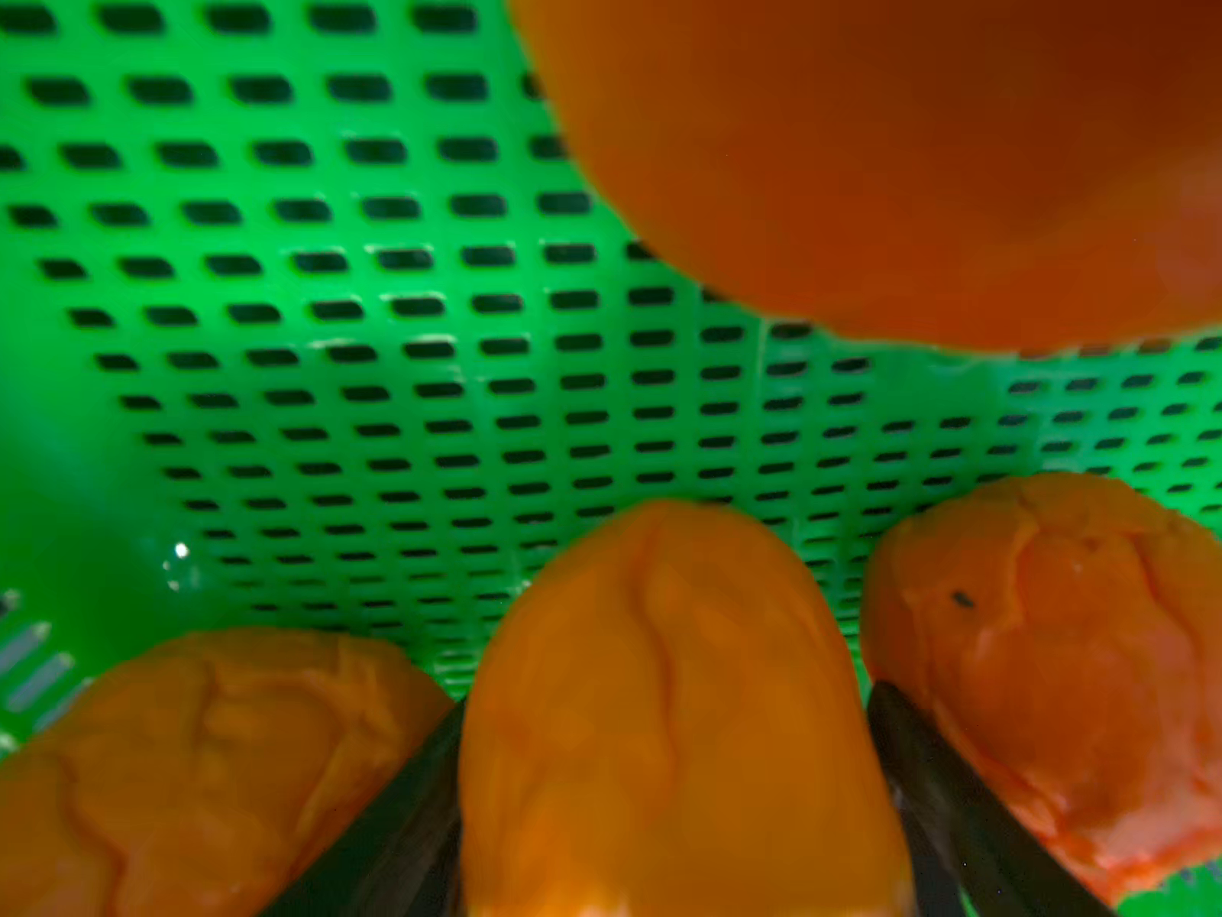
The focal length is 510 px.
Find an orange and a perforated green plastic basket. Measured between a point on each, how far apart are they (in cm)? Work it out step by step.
Orange: pixel (670, 775), depth: about 6.2 cm
Perforated green plastic basket: pixel (318, 358), depth: about 8.4 cm
Difference across the image: about 7.6 cm
Depth difference = 8.4 - 6.2 = 2.2 cm
Distance = sqrt(difference across the image^2 + depth difference^2) = sqrt(7.6^2 + 2.2^2) = 7.9 cm
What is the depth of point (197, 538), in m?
0.096
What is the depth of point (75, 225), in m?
0.070
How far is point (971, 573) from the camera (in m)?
0.089
